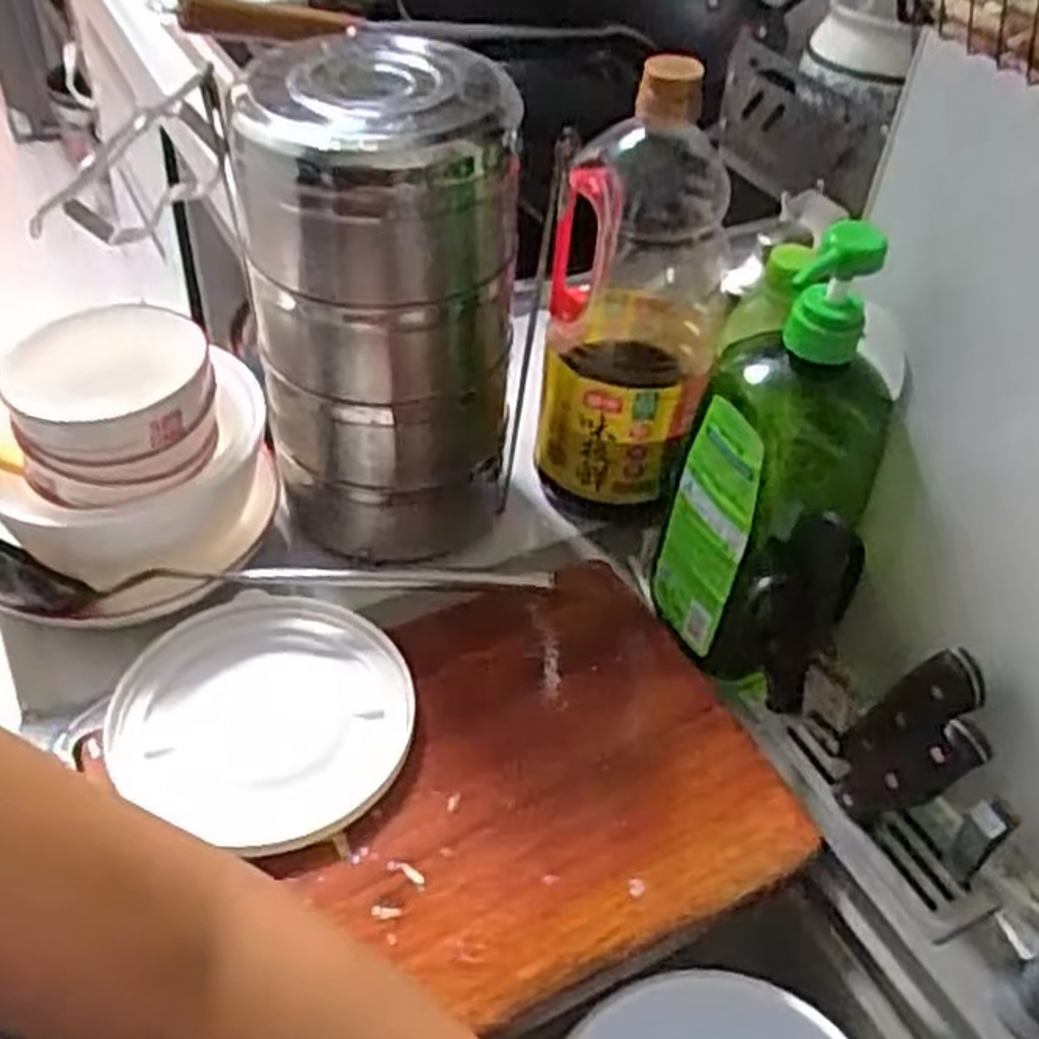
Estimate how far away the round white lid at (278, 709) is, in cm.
59.3
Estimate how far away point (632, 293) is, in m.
0.606
